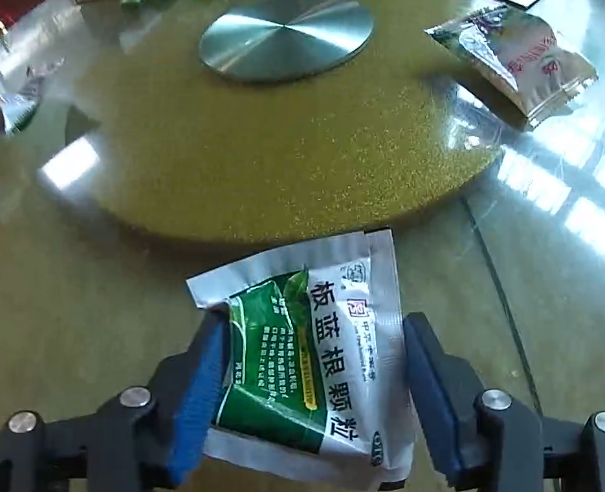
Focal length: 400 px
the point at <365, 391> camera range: 3.9 in
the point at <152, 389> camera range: 3.2 in
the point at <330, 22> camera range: 9.3 in
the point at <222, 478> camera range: 5.3 in
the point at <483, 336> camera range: 5.8 in
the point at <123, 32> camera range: 11.4 in
